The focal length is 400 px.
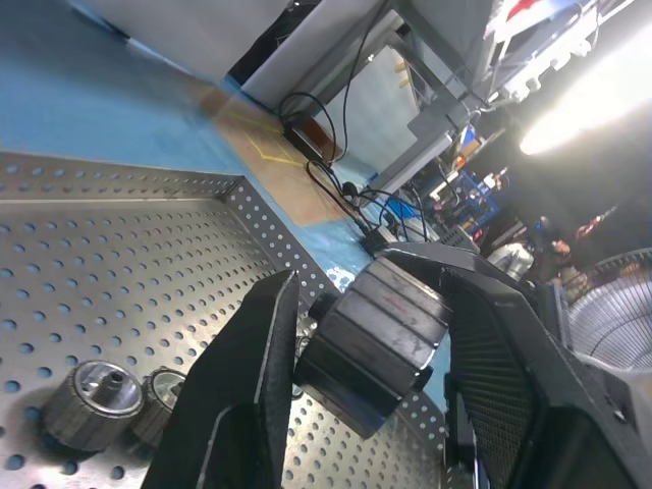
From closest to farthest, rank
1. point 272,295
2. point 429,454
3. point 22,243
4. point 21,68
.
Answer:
point 272,295
point 22,243
point 21,68
point 429,454

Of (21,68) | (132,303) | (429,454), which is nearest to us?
(132,303)

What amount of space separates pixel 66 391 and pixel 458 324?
0.16m

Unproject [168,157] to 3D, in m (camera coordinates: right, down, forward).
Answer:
(-0.168, -0.094, 0.425)

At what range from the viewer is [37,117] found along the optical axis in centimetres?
29.7

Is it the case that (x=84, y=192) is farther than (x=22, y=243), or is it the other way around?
(x=84, y=192)

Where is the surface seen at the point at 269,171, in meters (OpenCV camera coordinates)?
(-0.097, -0.125, 0.679)

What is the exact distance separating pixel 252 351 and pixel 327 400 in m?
0.04

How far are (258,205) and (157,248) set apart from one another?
0.17 meters

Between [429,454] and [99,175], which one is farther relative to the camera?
[429,454]

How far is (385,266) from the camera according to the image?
107 mm

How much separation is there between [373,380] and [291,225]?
47.7cm

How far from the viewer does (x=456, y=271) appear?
106mm

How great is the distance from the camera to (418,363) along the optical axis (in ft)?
0.31

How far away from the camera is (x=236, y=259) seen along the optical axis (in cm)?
39.4

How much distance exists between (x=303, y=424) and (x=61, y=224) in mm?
217

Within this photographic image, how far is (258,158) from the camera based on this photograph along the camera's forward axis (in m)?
0.69

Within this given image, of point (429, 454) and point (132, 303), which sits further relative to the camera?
point (429, 454)

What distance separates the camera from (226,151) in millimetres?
585

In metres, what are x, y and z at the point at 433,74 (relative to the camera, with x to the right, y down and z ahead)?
(0.283, -0.454, 1.059)

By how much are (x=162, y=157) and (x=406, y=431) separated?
1.252 feet

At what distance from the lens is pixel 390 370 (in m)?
0.09

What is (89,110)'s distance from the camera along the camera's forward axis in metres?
0.36
